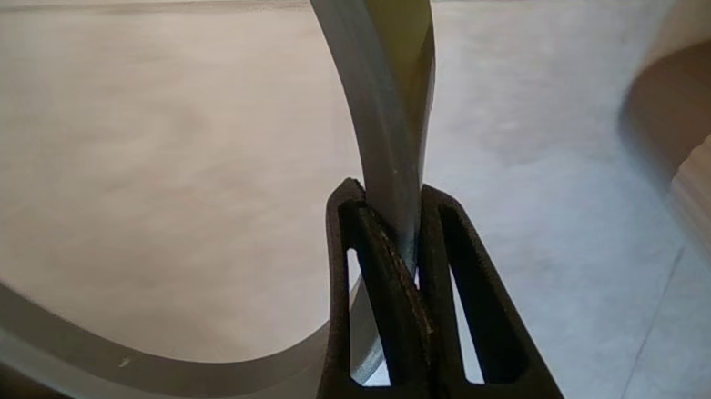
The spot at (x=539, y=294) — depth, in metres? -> 0.557 m
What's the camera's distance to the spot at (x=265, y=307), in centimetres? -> 55.7 cm
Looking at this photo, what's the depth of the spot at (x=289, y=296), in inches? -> 21.6 in
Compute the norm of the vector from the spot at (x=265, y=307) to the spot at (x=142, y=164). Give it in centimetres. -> 18.1 cm
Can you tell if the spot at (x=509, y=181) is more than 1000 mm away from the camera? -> No
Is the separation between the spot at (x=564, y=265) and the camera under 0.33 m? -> No
